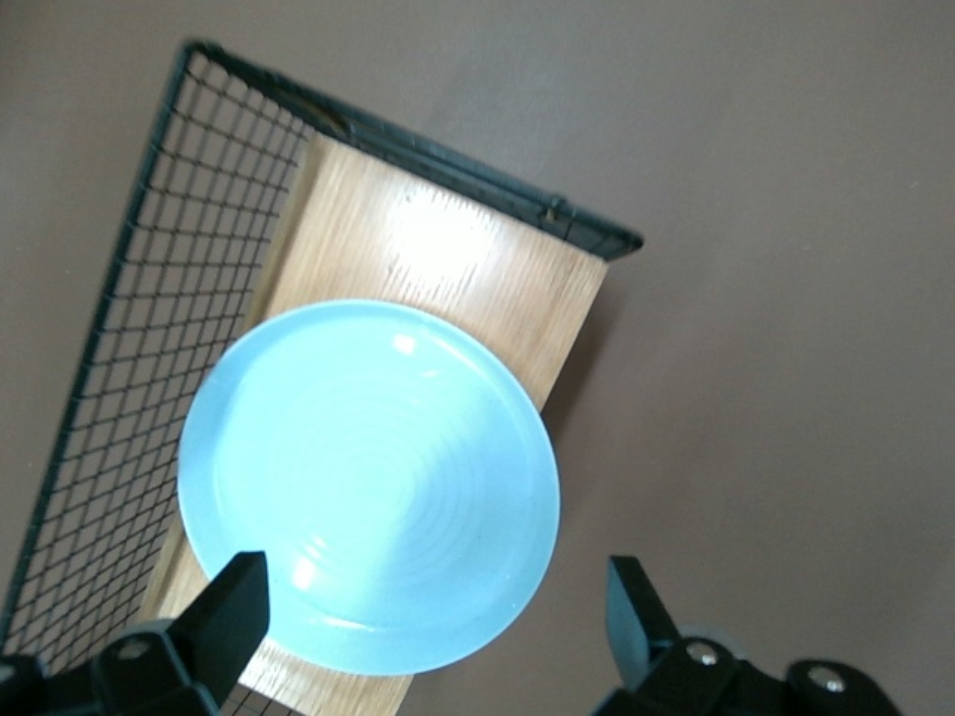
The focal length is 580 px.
> displacement to the plate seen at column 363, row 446, fingertip origin, gripper axes
Report lengths in m.
0.046 meters to the left, 0.003 meters up, 0.121 meters forward
